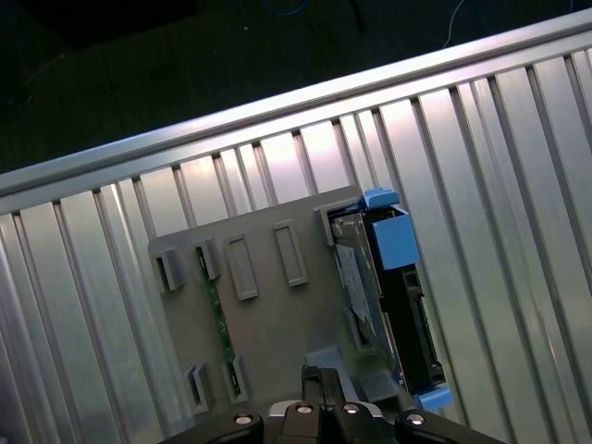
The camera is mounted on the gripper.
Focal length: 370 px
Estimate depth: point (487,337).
350 millimeters.
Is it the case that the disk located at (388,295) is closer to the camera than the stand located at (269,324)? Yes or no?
Yes.
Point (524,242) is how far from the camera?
352 millimeters.
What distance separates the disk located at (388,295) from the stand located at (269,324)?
168 millimeters.
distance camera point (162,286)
316 millimeters.
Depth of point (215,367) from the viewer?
337 millimeters.
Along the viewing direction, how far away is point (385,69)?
352 millimeters.
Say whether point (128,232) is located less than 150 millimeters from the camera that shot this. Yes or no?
No.
